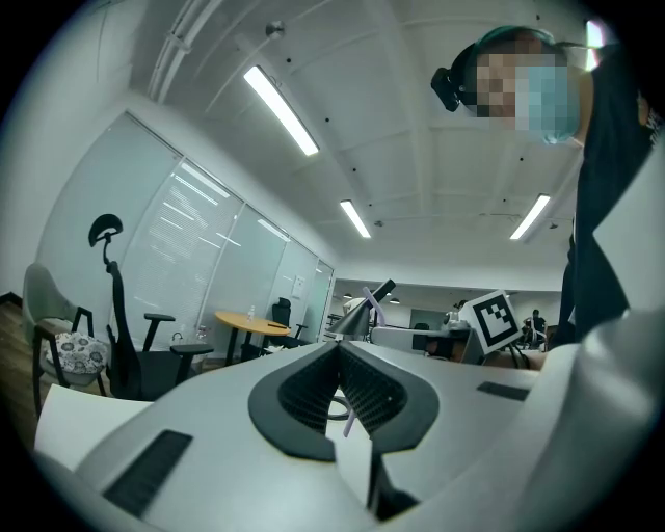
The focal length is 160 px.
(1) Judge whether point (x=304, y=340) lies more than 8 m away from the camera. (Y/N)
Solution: N.
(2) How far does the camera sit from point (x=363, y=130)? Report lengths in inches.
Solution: Point (x=363, y=130) sits 77.7 in from the camera.
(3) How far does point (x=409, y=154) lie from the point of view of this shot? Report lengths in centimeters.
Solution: Seen from the camera, point (x=409, y=154) lies at a depth of 215.8 cm.
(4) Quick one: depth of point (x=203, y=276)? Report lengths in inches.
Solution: The depth of point (x=203, y=276) is 65.7 in.
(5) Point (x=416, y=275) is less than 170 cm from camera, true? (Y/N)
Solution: N.
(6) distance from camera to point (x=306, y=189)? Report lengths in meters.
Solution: The z-distance from the camera to point (x=306, y=189) is 3.281 m.
